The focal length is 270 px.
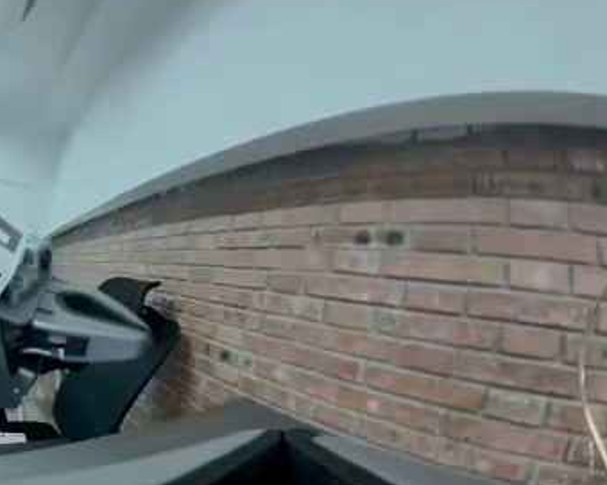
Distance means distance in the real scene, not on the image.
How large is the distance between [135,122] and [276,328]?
4.474 feet

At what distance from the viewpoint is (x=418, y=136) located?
1.998ft

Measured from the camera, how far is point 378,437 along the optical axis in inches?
18.82

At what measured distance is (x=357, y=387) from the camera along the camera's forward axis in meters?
0.54

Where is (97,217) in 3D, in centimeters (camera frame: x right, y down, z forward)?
(-155.2, -24.7, 176.4)

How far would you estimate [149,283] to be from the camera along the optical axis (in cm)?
84.4

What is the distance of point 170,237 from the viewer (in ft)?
3.51

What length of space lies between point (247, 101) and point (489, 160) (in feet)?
2.09

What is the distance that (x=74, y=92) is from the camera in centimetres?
247.1

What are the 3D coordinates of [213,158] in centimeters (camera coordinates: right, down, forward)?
(-27.0, -26.5, 80.8)

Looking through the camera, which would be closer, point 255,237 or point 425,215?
point 425,215

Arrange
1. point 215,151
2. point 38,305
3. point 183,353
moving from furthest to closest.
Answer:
point 183,353, point 215,151, point 38,305

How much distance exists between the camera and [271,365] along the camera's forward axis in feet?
2.18

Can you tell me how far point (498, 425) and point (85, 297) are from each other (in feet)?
2.19

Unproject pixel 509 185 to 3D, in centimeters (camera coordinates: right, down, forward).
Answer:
(41.3, -12.9, 48.5)

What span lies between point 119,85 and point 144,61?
464mm

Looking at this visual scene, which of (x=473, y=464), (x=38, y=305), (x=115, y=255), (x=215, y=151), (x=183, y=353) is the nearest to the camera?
(x=38, y=305)

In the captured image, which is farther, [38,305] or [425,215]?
[425,215]

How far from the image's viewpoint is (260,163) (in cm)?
86.7

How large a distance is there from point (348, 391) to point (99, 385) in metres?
0.83

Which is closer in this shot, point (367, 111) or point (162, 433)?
point (162, 433)

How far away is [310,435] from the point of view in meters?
0.09

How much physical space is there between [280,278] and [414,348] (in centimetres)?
38.0
